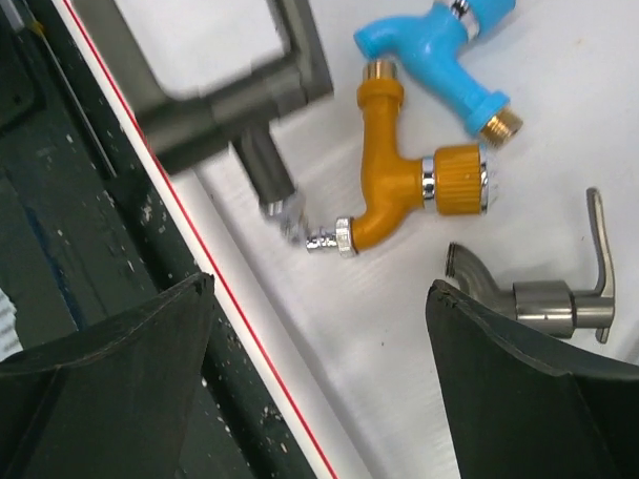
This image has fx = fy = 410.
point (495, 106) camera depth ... 8.3 inches
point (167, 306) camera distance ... 4.4 inches
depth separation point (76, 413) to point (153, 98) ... 3.8 inches
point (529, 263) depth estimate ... 8.8 inches
